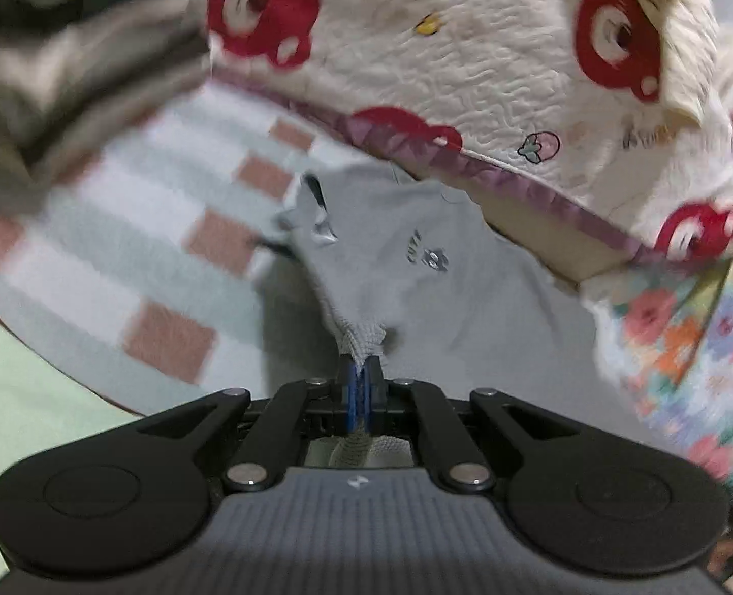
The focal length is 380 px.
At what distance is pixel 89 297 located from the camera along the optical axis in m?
0.26

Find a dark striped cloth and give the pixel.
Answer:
[47,64]

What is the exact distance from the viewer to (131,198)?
33.1cm

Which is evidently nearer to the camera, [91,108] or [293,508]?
[293,508]

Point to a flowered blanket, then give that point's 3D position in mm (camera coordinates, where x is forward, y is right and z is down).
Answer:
(682, 328), at (731, 811, 92)

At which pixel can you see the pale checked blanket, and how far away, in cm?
(123,246), 29.9 cm

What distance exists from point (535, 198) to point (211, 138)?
56.4cm

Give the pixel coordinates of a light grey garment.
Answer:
(403, 267)

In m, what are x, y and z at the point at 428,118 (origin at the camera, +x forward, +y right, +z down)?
(0.586, 0.105, -0.297)

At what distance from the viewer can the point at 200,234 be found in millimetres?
357

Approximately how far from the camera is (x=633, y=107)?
0.50m

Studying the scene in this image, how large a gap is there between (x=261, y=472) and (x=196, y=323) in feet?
0.90

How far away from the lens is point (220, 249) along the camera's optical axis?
14.19 inches

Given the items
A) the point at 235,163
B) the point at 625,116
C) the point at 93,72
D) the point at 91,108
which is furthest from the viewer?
the point at 625,116

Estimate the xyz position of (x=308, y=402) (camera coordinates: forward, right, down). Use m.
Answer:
(0.099, -0.015, 0.028)

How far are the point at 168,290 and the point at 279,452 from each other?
285 millimetres

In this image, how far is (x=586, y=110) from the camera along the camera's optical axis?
52.9 centimetres

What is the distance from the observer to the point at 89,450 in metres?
0.06

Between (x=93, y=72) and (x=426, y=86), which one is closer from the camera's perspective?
(x=93, y=72)

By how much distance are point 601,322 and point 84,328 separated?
919 mm

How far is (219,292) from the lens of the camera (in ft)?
1.09
